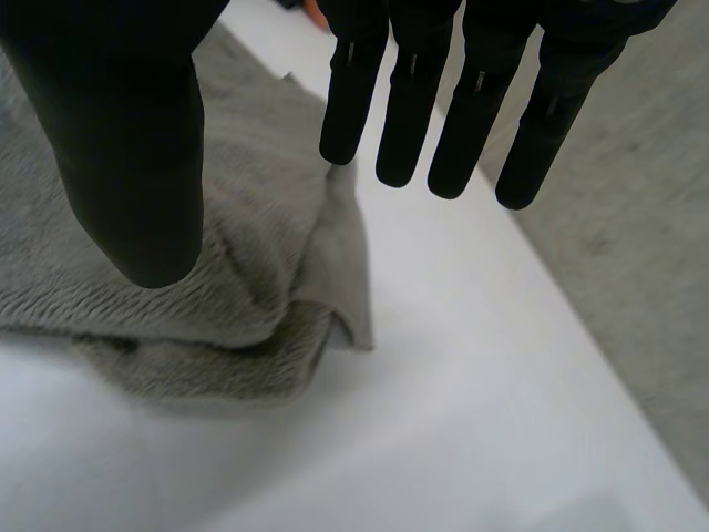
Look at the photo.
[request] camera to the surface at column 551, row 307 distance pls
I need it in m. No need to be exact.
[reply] 0.53 meters
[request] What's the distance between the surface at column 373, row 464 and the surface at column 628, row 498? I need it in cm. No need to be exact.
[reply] 30 centimeters
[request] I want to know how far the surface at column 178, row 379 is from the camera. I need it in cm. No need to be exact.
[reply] 21 centimeters
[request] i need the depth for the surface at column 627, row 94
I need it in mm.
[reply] 519 millimeters
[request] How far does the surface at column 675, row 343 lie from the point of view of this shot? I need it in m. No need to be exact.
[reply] 0.50 meters
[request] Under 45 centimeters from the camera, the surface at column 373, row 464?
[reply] Yes
